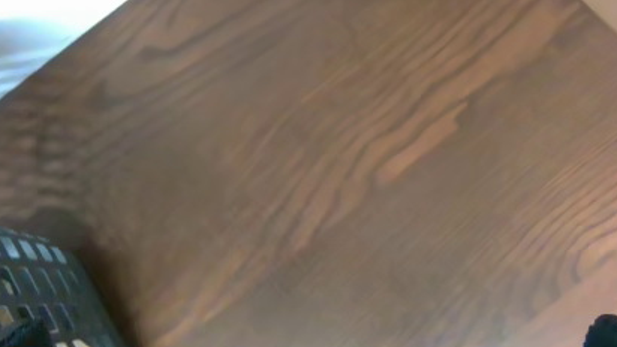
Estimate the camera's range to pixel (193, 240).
approx. 50.3 centimeters
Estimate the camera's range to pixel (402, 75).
approx. 49.9 centimeters
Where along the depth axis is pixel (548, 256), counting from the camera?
approx. 44.4 centimeters
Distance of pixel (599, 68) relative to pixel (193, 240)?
approx. 44.0 centimeters
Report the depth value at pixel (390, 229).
approx. 47.3 centimeters
